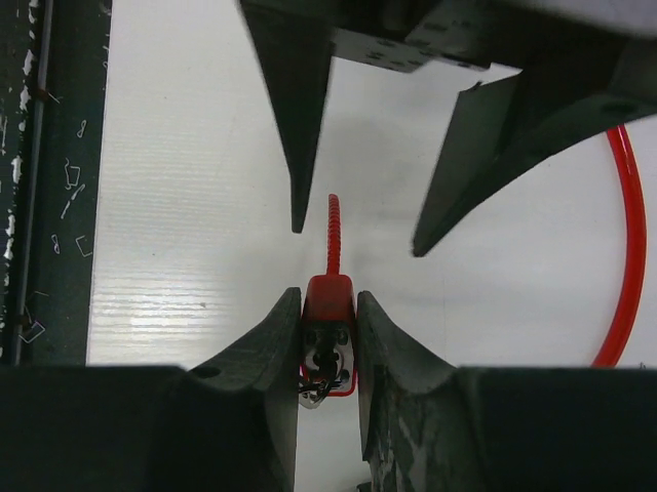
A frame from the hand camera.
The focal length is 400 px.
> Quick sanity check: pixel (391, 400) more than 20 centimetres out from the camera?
Nope
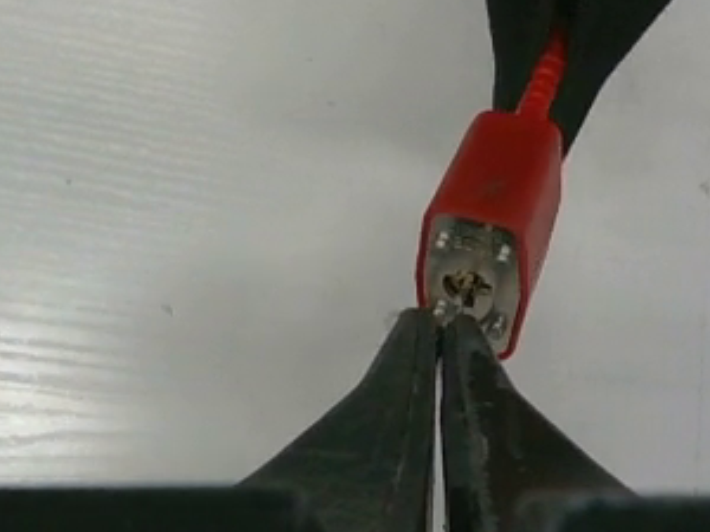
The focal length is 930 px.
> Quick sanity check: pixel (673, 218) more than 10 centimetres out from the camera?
Yep
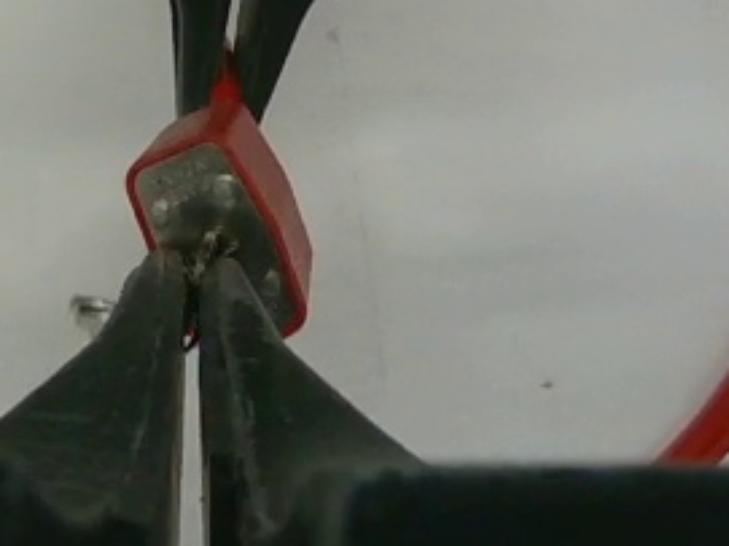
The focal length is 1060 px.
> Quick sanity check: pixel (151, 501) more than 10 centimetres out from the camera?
Nope
